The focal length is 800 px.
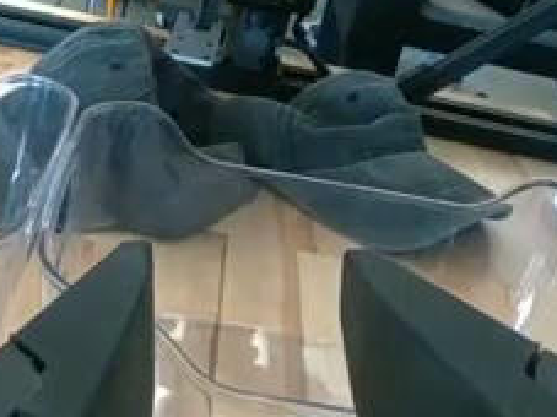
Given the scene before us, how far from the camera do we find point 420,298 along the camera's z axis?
0.092 metres

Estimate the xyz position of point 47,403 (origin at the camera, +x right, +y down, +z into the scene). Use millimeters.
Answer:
(-19, 16, 64)

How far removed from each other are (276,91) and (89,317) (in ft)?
2.254

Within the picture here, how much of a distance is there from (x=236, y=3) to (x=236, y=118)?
0.663ft

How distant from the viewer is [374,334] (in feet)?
0.313

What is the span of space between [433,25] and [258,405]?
87.1cm

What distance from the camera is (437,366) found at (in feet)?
0.259

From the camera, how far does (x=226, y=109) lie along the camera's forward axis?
1.840ft

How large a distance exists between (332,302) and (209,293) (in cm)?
7.3

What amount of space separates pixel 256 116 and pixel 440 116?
325mm

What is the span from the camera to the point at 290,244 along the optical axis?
50.9 centimetres

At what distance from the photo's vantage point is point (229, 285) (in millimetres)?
451

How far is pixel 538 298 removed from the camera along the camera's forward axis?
0.509 m

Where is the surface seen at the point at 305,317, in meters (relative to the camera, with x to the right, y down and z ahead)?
(0.013, 0.058, 0.440)

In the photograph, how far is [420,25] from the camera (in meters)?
1.135

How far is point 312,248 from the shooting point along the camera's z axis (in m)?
0.513

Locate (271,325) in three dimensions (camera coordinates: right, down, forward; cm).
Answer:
(-0.6, 6.1, 42.6)
